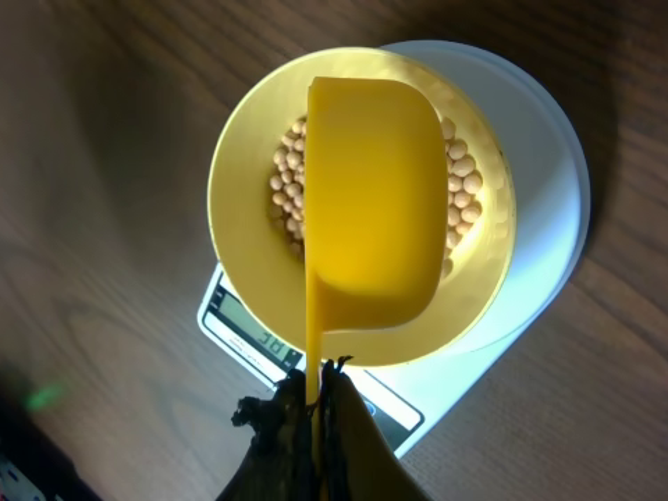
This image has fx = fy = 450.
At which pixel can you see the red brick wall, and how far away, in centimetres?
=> not in this picture
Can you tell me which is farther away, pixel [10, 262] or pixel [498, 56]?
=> pixel [10, 262]
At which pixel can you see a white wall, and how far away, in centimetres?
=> not in this picture
